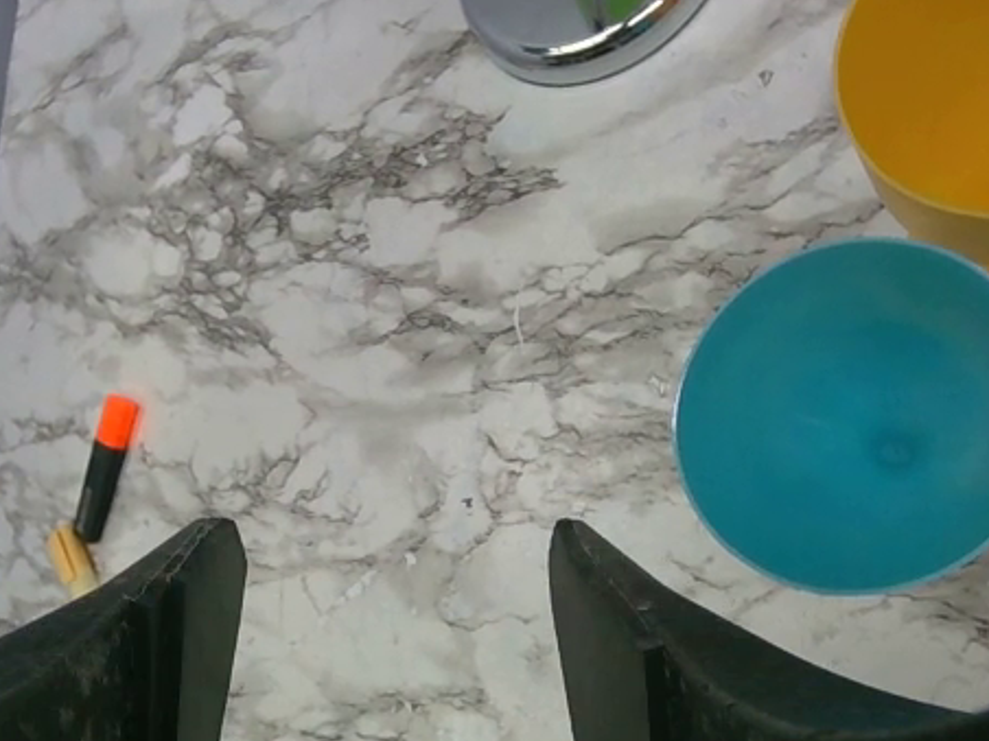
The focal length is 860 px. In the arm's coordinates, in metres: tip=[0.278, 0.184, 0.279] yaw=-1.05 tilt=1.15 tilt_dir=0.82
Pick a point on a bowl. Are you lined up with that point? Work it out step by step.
Bowl: pixel (867, 324)
Going straight down, the gripper lands at: (760, 565)
Offset right in the image ≈ 0.064 m
Offset up in the image ≈ 0.060 m
Image right, in the arm's axes = (cos(yaw), sin(yaw)) = (cos(-1.05), sin(-1.05)) = (0.498, -0.867)
Image up, in the arm's axes = (-sin(yaw), cos(yaw)) = (0.867, 0.498)
Move = offset right × image right + offset up × image up = 0.064 × (0.498, -0.867) + 0.060 × (0.867, 0.498) = (0.084, -0.026) m
Goal = tip + move = (0.278, 0.184) + (0.084, -0.026) = (0.362, 0.158) m
Length of the move = √(0.084² + (-0.026)²) = 0.088 m
Lined up (within 0.02 m)? 0.088 ≥ 0.02, so no
